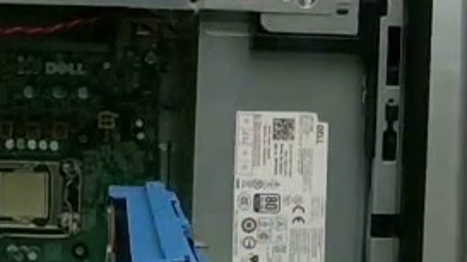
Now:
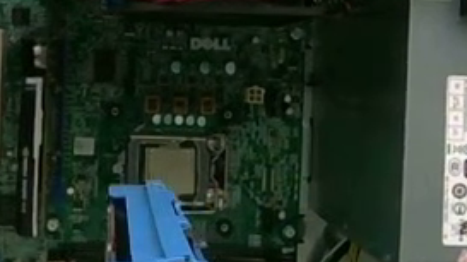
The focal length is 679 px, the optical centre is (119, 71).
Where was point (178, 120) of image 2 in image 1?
[31, 145]
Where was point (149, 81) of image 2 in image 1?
[5, 105]
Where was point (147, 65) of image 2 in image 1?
[4, 90]
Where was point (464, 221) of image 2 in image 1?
[253, 255]
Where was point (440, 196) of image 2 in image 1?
[230, 230]
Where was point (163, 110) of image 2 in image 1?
[15, 135]
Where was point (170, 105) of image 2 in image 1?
[22, 130]
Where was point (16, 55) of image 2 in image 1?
out of view
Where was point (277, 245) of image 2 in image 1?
out of view
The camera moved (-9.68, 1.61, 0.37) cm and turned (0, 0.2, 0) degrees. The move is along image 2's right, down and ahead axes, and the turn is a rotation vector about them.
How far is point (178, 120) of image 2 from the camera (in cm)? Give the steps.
In image 1: (31, 145)
Lens distortion: small
Without the rotation = (31, 145) rotated by (0, -0.2, 0) degrees = (29, 145)
Shift in x = 29 - 178 = -149 px
Pixels from centre = 29 - 119 = -90 px
Depth = (focal length × move right - pixels from centre × move ahead) / shift = (679 × (-9.68) - (-90) × 0.37) / (-149) = (-6572.72 - (-33.3)) / (-149) = -6539.42 / (-149) = 43.9 cm
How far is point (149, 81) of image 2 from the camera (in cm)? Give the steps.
In image 1: (5, 105)
Lens distortion: small
Without the rotation = (5, 105) rotated by (0, -0.2, 0) degrees = (3, 105)
Shift in x = 3 - 149 = -146 px
Pixels from centre = 3 - 119 = -116 px
Depth = (focal length × move right - pixels from centre × move ahead) / shift = (679 × (-9.68) - (-116) × 0.37) / (-146) = (-6572.72 - (-42.92)) / (-146) = -6529.8 / (-146) = 44.7 cm
